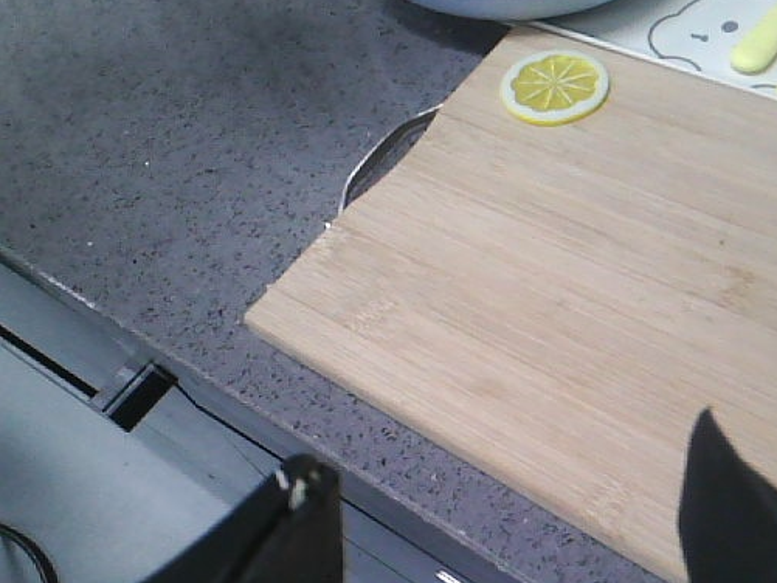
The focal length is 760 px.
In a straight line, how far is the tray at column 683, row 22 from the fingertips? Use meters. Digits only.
0.407
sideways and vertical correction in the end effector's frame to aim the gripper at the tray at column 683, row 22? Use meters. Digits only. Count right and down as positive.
[0.109, -0.063]
